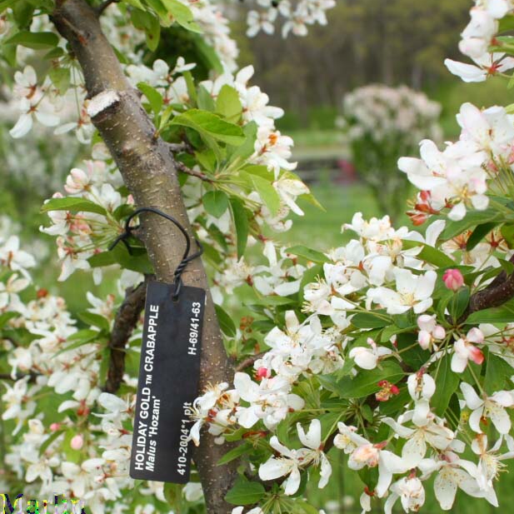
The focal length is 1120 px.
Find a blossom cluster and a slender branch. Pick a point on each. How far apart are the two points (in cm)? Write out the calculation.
Blossom cluster: pixel (473, 162), depth ≈ 42.0 cm
Slender branch: pixel (124, 333), depth ≈ 61.1 cm
Gap in the image plane ≈ 18.4 cm
Depth gap = 61.1 − 42.0 = 19.1 cm
Total distance = √(gap in the image plane² + depth gap²) = √(18.4² + 19.1²) = 26.5 cm
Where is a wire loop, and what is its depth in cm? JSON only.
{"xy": [181, 228], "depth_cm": 53.3}
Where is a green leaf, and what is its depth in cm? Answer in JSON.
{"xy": [364, 380], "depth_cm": 46.2}
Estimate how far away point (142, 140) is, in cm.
54.3
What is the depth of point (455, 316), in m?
0.458
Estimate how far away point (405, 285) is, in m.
0.455
